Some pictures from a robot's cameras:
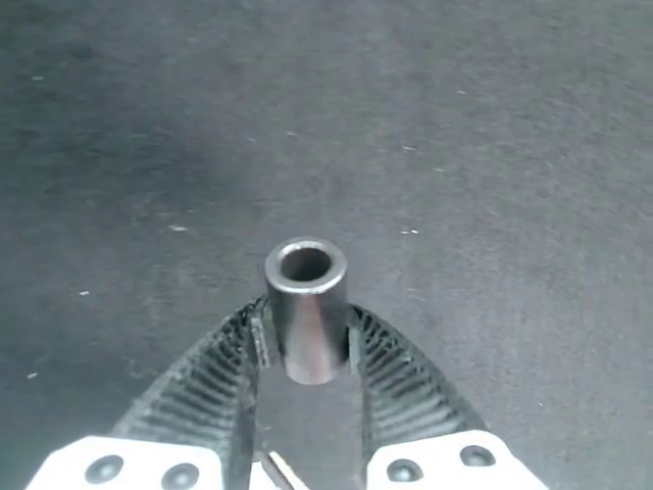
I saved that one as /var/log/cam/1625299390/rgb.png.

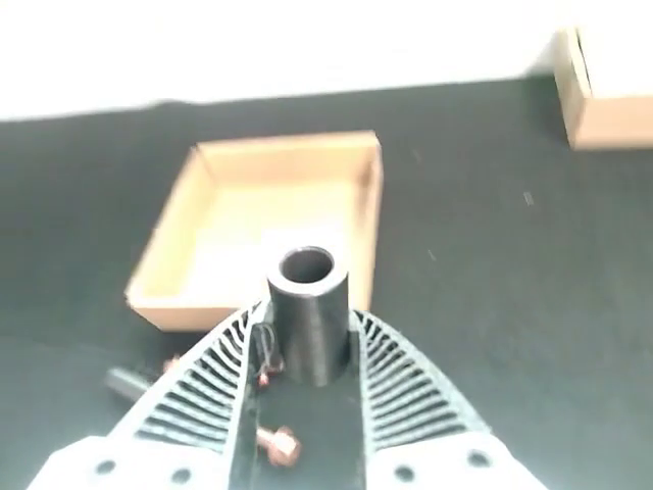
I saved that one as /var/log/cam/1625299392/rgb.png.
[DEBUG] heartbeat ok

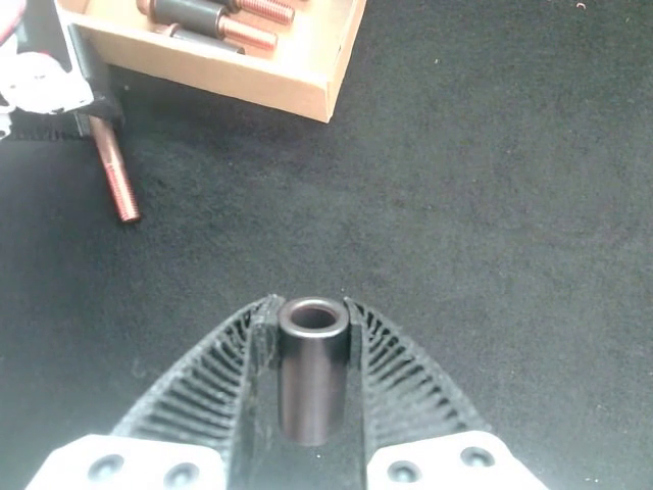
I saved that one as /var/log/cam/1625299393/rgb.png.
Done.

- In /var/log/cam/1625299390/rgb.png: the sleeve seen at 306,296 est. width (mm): 18
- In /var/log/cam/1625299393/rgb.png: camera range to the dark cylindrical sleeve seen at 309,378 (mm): 121
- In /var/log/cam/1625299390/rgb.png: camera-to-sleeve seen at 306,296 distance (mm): 101
